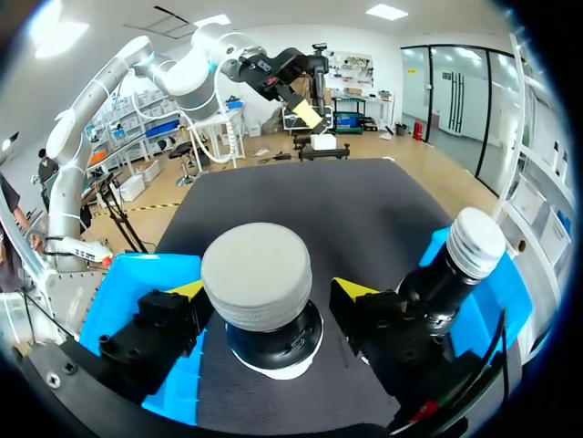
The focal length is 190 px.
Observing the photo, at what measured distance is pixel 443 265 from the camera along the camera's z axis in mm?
82

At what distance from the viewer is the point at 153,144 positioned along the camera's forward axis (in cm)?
344.5

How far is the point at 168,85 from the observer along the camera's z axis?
0.282 meters

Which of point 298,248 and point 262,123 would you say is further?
point 262,123

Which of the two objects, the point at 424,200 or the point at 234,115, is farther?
the point at 234,115

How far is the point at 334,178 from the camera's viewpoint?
0.510 metres

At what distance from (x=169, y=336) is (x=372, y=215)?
402 mm

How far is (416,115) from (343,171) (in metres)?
4.493

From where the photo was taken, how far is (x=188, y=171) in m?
2.561

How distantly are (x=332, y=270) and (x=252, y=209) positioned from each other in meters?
0.224

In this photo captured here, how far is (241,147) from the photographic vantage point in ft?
9.019

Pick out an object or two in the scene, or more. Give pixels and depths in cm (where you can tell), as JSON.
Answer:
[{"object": "dark bottle", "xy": [458, 263]}, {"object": "cap", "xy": [259, 274], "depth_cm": 6.9}]

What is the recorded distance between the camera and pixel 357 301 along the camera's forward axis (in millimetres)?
73

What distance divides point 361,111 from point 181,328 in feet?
14.710

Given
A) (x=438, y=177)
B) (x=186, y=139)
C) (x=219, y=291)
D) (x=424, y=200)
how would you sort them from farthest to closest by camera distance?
(x=186, y=139) → (x=438, y=177) → (x=424, y=200) → (x=219, y=291)

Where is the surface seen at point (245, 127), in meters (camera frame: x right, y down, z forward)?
(-0.729, -1.780, 3.658)

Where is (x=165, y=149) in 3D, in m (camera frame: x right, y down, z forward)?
(-1.573, -0.877, 2.183)

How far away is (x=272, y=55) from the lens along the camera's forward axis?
114.02 inches
